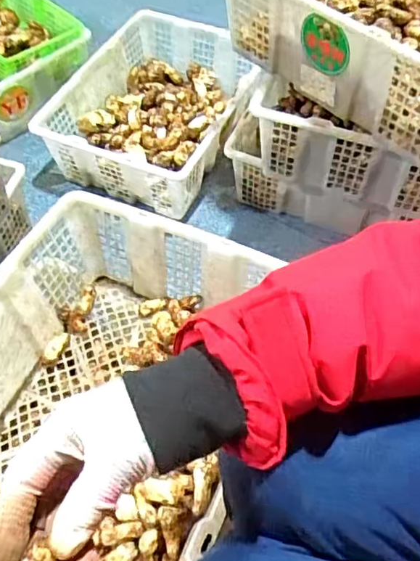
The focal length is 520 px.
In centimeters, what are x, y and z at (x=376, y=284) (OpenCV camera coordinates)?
(10.6, 0.3, 32.9)

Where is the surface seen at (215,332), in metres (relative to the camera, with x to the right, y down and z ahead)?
(0.003, 0.031, 0.306)

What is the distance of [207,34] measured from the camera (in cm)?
118.7

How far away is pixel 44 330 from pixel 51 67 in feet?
2.244

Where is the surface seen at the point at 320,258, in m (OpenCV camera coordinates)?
(0.081, -0.016, 0.376)

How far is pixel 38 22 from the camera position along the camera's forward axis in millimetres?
1214

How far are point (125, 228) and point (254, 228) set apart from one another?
0.423 m

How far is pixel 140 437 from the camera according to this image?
29.1 centimetres

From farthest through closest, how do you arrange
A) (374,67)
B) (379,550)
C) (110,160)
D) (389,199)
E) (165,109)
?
(165,109) → (110,160) → (389,199) → (374,67) → (379,550)

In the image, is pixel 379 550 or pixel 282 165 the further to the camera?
pixel 282 165

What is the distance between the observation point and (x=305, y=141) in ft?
2.650

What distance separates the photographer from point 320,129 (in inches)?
30.23

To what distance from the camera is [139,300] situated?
0.799 meters

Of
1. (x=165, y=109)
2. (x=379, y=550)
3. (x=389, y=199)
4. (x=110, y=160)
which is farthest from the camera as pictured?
(x=165, y=109)

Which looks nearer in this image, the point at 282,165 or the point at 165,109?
the point at 282,165

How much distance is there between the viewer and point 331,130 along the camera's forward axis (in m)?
0.764

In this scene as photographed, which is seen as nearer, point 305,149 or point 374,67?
point 374,67

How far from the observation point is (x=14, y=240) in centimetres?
101.7

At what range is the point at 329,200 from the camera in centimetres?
97.2

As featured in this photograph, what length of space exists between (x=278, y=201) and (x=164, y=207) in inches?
9.44

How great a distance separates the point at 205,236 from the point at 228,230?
414 millimetres

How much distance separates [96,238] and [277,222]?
1.429ft

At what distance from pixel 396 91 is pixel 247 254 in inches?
11.50
